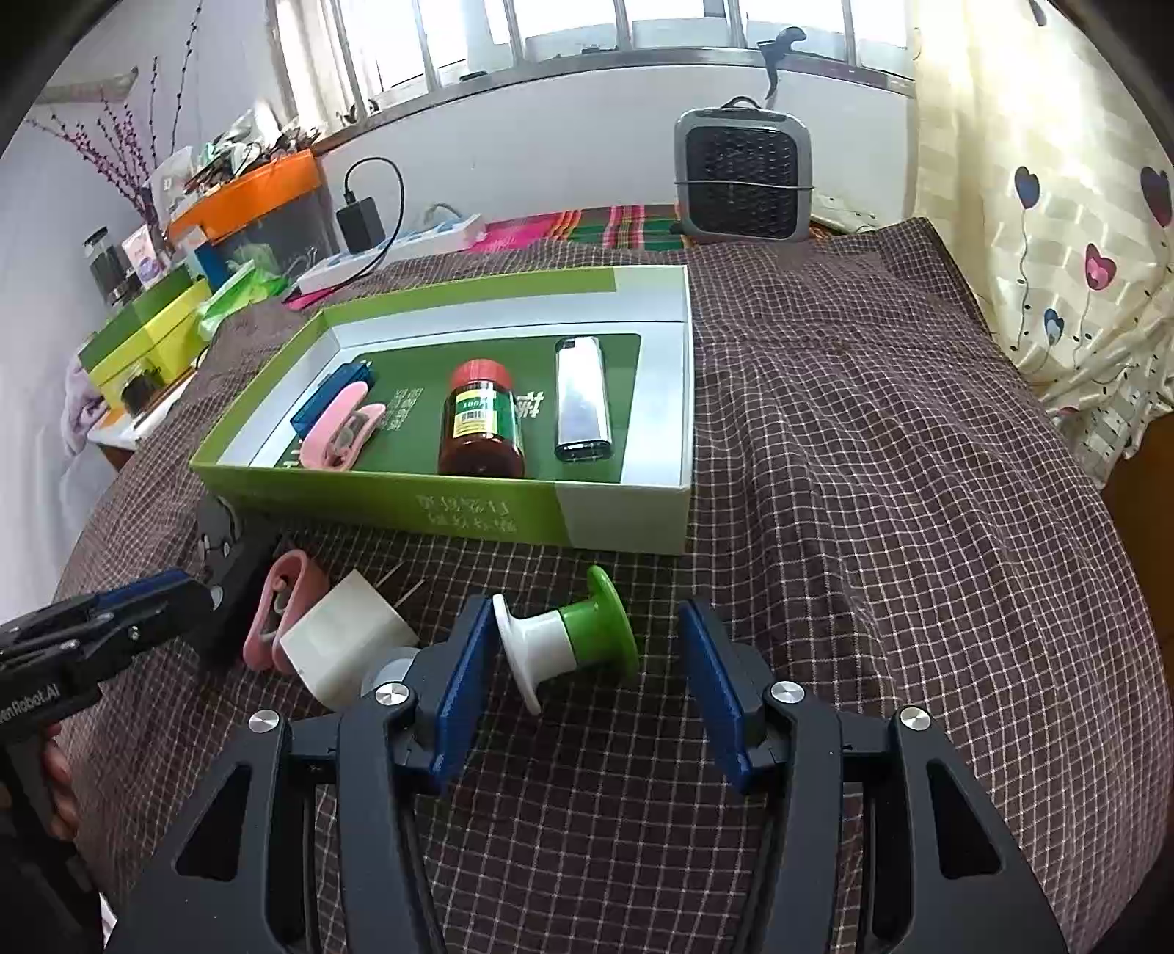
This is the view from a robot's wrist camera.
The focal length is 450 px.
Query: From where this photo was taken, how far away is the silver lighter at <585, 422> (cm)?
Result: About 17 centimeters
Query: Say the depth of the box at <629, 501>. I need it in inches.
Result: About 5 inches
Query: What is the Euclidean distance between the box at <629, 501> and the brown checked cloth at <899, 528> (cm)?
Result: About 10 centimeters
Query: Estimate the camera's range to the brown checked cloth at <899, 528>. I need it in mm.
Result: About 136 millimeters
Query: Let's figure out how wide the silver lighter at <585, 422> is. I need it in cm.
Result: About 2 centimeters
